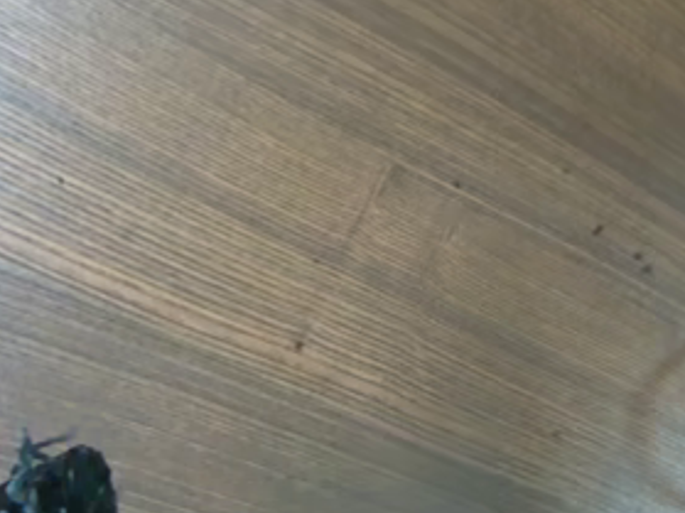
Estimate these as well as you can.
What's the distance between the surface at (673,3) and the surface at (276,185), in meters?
Roughly 0.218 m.

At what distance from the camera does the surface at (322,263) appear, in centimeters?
Roughly 33.2 cm.

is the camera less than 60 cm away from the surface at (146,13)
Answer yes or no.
Yes.

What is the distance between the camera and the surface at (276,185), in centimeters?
Roughly 32.7 cm.

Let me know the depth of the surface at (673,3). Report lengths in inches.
Roughly 14.6 in.

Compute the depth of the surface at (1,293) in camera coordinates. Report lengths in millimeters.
Roughly 305 mm.

